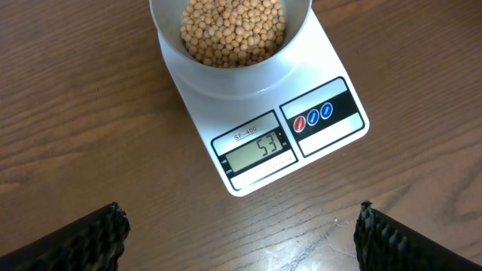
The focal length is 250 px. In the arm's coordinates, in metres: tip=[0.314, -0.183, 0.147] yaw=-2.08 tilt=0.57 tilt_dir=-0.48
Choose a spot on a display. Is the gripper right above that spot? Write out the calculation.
Display: at (265, 146)
Going straight down, the gripper lands at: (245, 187)
Gap right in the picture ≈ 0.019 m
Gap up in the picture ≈ 0.039 m
Picture right, in the arm's axes = (cos(yaw), sin(yaw)) = (cos(-2.08), sin(-2.08)) = (-0.487, -0.873)
Picture up, in the arm's axes = (-sin(yaw), cos(yaw)) = (0.873, -0.487)
Move = gap right × picture right + gap up × picture up = 0.019 × (-0.487, -0.873) + 0.039 × (0.873, -0.487) = (0.025, -0.036) m
Target = tip + move = (0.314, -0.183) + (0.025, -0.036) = (0.339, -0.219) m
Length of the move = √(0.025² + (-0.036)²) = 0.044 m
Lined up (within 0.02 m)? 0.044 ≥ 0.02, so no
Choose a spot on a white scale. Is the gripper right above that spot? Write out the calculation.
White scale: at (272, 126)
Going straight down, the gripper lands at: (245, 187)
Gap right in the picture ≈ 0.026 m
Gap up in the picture ≈ 0.058 m
Picture right, in the arm's axes = (cos(yaw), sin(yaw)) = (cos(-2.08), sin(-2.08)) = (-0.487, -0.873)
Picture up, in the arm's axes = (-sin(yaw), cos(yaw)) = (0.873, -0.487)
Move = gap right × picture right + gap up × picture up = 0.026 × (-0.487, -0.873) + 0.058 × (0.873, -0.487) = (0.038, -0.051) m
Target = tip + move = (0.314, -0.183) + (0.038, -0.051) = (0.352, -0.234) m
Length of the move = √(0.038² + (-0.051)²) = 0.064 m
Lined up (within 0.02 m)? 0.064 ≥ 0.02, so no
